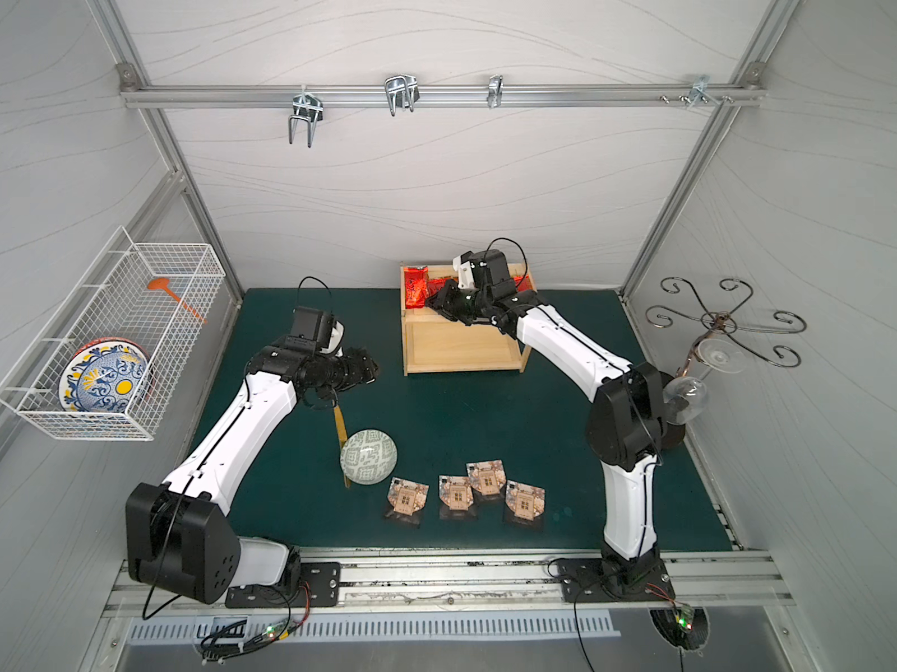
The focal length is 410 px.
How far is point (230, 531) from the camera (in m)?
0.433
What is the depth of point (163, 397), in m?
0.625
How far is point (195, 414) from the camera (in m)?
1.034
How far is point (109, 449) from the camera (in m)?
0.741
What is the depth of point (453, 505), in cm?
84.1
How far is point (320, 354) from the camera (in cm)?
67.1
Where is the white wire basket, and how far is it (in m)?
(120, 351), 0.624 m
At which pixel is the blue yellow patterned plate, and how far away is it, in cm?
(112, 374), 63.6 cm
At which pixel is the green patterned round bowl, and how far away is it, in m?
(369, 456), 0.902 m
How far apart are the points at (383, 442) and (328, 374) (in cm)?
28.9
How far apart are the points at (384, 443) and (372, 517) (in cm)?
14.7
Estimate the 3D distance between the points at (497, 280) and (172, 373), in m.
0.555
